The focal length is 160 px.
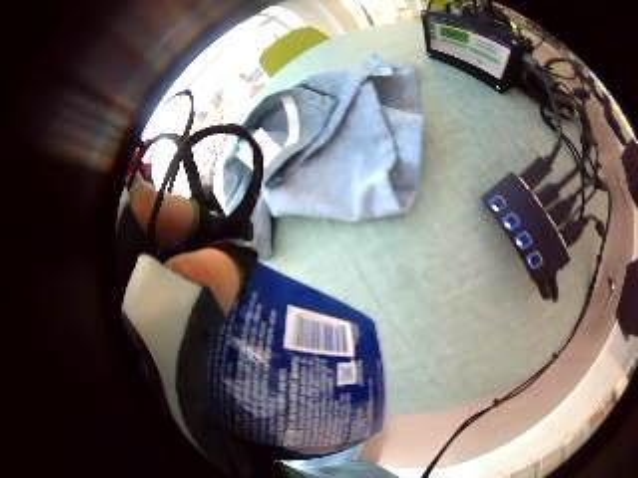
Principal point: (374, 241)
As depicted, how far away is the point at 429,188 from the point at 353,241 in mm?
95

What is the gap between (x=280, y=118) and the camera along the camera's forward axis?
0.146 metres

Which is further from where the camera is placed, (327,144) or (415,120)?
(327,144)

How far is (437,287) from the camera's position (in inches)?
5.80

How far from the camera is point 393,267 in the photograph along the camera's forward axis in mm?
160

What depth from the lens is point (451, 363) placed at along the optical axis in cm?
14.1

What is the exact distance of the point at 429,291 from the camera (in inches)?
5.90

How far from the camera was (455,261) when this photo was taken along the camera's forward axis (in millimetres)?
142

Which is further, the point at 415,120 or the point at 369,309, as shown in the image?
the point at 369,309

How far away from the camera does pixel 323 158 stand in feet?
0.567

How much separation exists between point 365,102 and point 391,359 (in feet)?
0.926

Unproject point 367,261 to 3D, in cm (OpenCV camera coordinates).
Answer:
(-0.7, 2.2, 16.8)

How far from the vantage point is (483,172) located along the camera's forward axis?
129 millimetres

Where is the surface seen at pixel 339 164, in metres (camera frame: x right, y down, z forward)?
(-0.038, -0.086, 0.168)

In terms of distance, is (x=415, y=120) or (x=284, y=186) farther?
(x=284, y=186)

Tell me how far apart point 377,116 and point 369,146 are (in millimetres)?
34

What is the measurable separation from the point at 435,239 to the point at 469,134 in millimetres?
123

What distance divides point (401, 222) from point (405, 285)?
0.207 ft

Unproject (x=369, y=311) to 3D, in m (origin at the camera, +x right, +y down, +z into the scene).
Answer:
(-0.005, 0.078, 0.169)

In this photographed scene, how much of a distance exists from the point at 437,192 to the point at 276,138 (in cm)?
19.9

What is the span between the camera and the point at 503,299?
12.6cm
